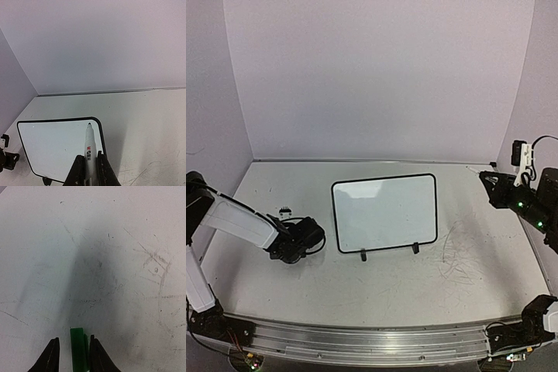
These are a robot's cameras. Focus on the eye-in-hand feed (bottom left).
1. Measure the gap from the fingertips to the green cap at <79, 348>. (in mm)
5
